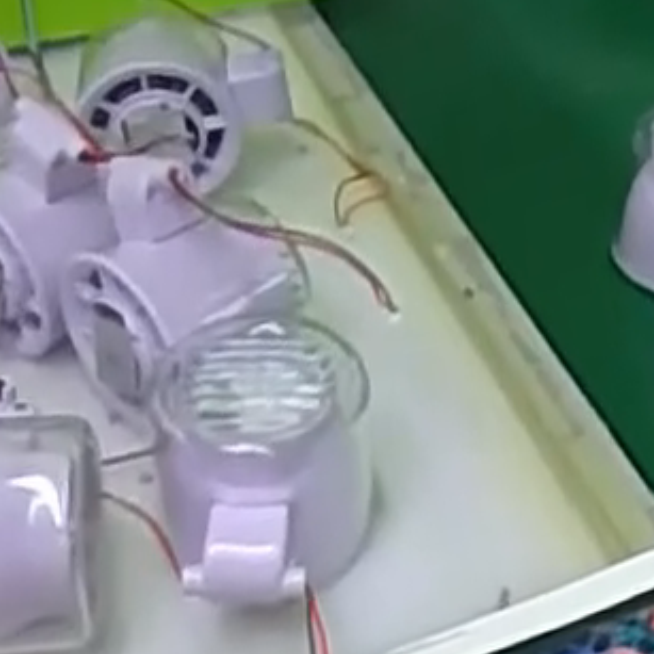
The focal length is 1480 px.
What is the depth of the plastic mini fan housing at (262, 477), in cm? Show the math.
Edge pixels: (262, 316), (262, 605)
True span ≈ 7.6 cm
Span in the image = 605 - 316 = 289 px
Depth = focal length · true span / span in the image = 1480 · 7.6 / 289 = 38.9 cm
